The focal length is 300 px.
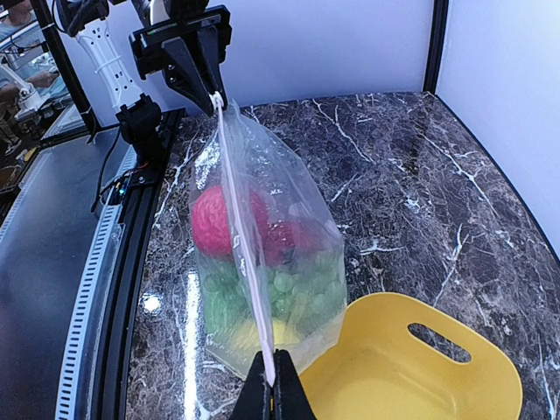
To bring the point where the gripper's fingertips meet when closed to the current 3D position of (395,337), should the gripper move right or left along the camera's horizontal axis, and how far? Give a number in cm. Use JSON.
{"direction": "right", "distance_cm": 13.9}

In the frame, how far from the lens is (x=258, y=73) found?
723mm

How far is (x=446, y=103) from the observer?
706mm

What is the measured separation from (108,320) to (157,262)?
0.125 m

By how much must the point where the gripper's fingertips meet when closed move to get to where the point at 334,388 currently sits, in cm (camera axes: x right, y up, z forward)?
(7.4, -15.8, 21.2)

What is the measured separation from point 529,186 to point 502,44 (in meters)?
0.301

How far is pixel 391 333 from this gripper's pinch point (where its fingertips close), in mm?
260

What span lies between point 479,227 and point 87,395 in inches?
26.27

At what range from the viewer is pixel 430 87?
74.7 centimetres

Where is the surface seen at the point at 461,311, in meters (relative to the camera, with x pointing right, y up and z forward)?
(0.263, -0.139, 0.343)

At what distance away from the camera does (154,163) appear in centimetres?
62.4

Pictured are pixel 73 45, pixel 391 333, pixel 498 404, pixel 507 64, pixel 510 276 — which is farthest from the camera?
pixel 73 45

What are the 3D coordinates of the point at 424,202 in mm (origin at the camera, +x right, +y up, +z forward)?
(266, 14, 477)

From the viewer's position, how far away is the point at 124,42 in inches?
24.16

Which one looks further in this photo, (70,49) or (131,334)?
(70,49)

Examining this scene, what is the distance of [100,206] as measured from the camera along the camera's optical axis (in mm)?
564

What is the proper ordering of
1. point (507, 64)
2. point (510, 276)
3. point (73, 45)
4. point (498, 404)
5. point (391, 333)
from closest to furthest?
point (498, 404) < point (391, 333) < point (510, 276) < point (507, 64) < point (73, 45)

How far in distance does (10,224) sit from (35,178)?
0.171m

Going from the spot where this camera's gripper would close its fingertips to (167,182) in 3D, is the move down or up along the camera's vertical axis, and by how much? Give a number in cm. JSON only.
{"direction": "up", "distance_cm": 11.0}

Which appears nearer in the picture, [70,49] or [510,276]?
[510,276]

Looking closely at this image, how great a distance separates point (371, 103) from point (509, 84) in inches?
13.84

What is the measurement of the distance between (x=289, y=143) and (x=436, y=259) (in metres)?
0.372

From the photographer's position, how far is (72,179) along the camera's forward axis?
0.646 m

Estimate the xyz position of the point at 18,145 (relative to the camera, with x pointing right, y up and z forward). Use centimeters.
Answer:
(-242.2, 62.3, 211.4)

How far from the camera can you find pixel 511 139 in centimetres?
47.8

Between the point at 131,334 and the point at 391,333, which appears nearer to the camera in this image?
the point at 391,333

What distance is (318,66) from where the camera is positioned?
2.364ft
